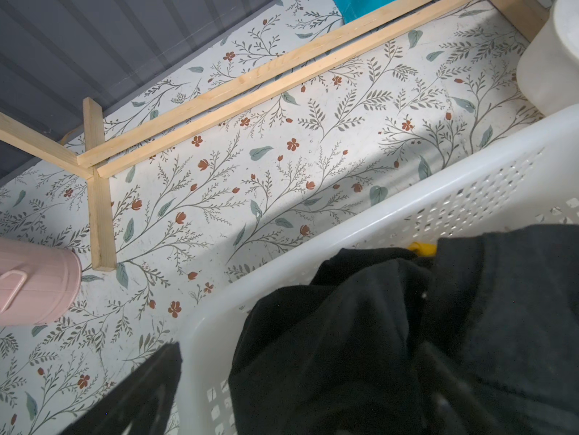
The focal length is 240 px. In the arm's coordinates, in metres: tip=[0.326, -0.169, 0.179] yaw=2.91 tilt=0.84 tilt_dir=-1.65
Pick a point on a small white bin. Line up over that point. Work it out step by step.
Small white bin: at (565, 171)
Spot straight below the gripper: (324, 330)
Offset right in the image ≈ 0.194 m
Offset up in the image ≈ 0.108 m
Image right, in the arm's axes = (cos(yaw), sin(yaw)) = (cos(2.91), sin(2.91)) = (-0.973, 0.230)
Image up, in the arm's axes = (-sin(yaw), cos(yaw)) = (-0.230, -0.973)
Move = offset right * image right + offset up * image up = 0.194 * (-0.973, 0.230) + 0.108 * (-0.230, -0.973) = (-0.214, -0.060) m
Goal = tip + move = (0.326, -0.169) + (-0.214, -0.060) = (0.112, -0.229) m
Distance to move = sqrt((-0.214)^2 + (-0.060)^2) = 0.222 m
Lined up before the move (within 0.02 m)? 0.222 >= 0.02, so no
